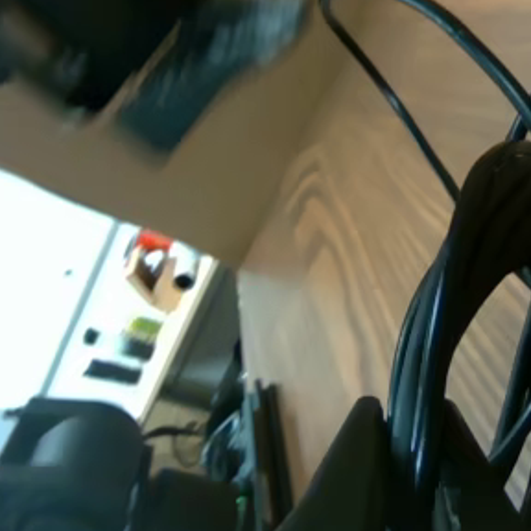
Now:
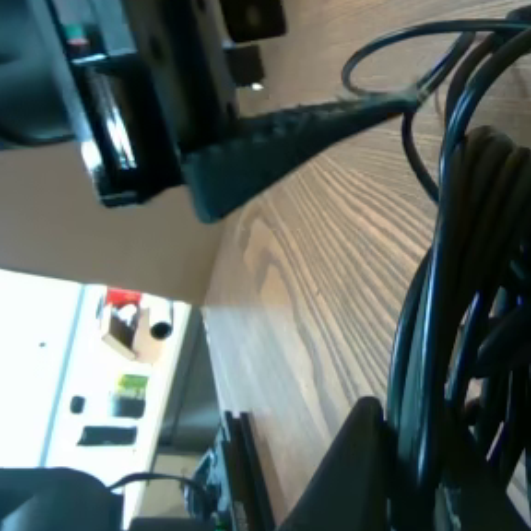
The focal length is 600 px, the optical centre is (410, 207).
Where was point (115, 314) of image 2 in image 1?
[142, 257]
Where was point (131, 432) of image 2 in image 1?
[136, 373]
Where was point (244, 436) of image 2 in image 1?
[271, 407]
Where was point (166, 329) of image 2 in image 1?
[189, 281]
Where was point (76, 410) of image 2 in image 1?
[88, 341]
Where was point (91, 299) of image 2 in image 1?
[122, 238]
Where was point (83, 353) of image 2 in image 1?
[105, 288]
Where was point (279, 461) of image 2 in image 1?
[306, 441]
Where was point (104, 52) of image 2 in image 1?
moved
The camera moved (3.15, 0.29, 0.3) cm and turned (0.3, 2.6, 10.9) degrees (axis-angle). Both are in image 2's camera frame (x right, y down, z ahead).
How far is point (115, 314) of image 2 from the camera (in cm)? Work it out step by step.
Same point in image 1: (142, 257)
Lens distortion: small
Corrected for the turn = (142, 257) rotated by (-0.3, -2.6, -10.9) degrees = (124, 315)
Shift in x = 124 − 115 = 9 px, too small to triangulate
Depth ≈ 198.1 cm
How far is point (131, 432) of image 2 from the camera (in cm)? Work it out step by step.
Same point in image 1: (136, 373)
Lens distortion: small
Corrected for the turn = (136, 373) rotated by (-0.3, -2.6, -10.9) degrees = (140, 432)
Shift in x = 140 − 131 = 9 px, too small to triangulate
Depth ≈ 214.3 cm
